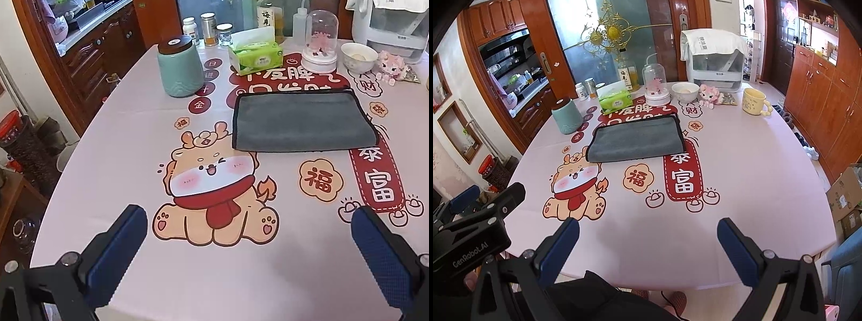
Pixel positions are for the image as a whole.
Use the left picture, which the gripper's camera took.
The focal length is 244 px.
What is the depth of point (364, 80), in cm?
62.6
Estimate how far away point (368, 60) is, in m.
0.630
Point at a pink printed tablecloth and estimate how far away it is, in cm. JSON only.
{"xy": [248, 258], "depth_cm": 33.3}
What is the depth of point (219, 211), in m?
0.391
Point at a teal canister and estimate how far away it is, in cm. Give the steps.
Position in the image: (180, 66)
Edge pixels: (159, 72), (201, 62)
Size in pixels = √((201 − 159)² + (72 − 62)²) = 43 px
Physical size ≈ 10.5 cm
Depth = focal length × physical size ÷ size in pixels = 244 × 10.5 ÷ 43 = 59.6 cm
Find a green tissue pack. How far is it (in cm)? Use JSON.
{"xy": [255, 53], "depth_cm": 62.6}
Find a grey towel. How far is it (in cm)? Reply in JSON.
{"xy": [302, 119], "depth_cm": 51.0}
